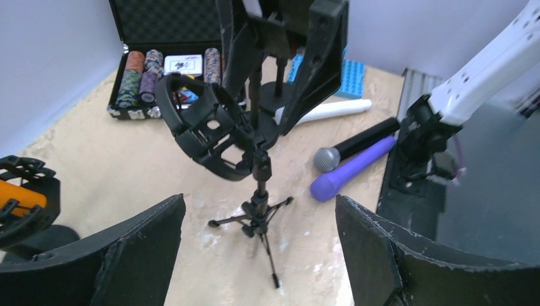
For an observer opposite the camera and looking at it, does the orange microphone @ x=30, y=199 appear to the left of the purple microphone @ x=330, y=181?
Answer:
No
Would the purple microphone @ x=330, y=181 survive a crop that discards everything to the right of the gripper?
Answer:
No
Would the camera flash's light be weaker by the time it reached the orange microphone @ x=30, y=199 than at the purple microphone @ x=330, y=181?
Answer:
No
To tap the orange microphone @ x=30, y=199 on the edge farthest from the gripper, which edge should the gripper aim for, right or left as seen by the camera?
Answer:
Left
